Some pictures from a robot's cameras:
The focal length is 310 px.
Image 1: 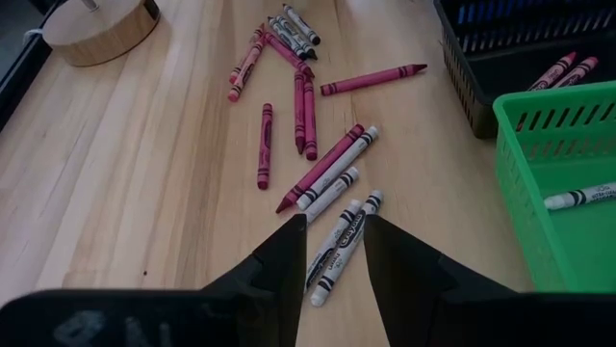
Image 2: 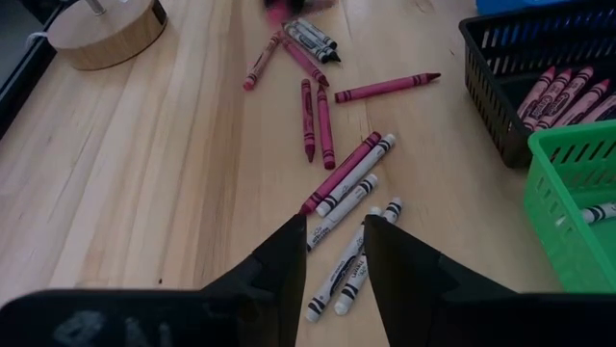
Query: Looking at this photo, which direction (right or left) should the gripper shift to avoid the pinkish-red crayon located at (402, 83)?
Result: left
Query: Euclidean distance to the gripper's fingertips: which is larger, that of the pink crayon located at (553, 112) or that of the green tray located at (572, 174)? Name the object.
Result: pink crayon
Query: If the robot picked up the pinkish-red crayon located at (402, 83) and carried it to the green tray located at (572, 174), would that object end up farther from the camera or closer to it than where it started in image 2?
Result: closer
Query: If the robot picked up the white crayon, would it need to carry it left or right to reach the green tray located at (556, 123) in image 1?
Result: right
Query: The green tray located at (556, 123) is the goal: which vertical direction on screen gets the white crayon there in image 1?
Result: up
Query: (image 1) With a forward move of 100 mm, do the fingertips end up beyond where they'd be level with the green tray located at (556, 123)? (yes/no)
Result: yes
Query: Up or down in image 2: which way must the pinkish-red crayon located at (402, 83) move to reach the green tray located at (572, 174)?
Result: down
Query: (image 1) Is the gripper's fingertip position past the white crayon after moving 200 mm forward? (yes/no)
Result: yes
